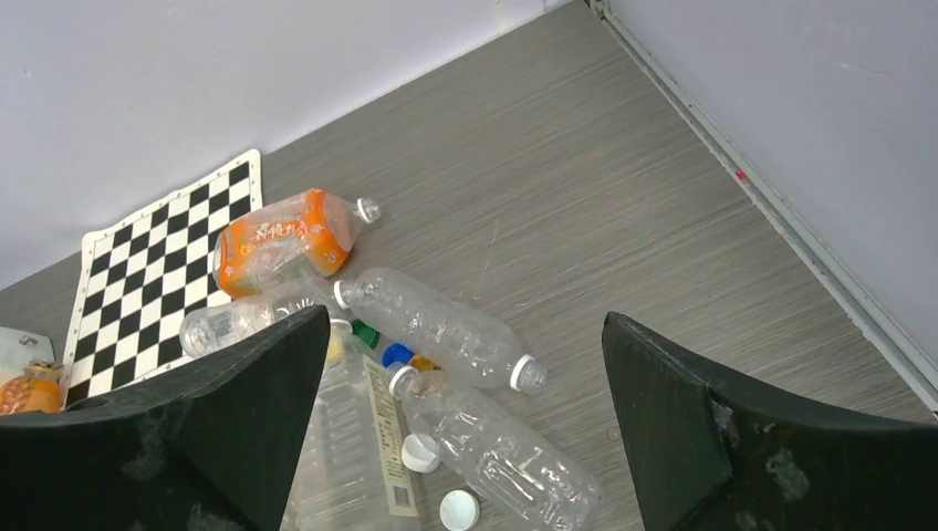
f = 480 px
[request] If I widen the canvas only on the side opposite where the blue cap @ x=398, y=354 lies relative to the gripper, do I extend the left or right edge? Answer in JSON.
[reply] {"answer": "right"}
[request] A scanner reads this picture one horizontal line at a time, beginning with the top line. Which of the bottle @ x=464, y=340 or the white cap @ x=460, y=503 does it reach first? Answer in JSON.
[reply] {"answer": "the bottle"}
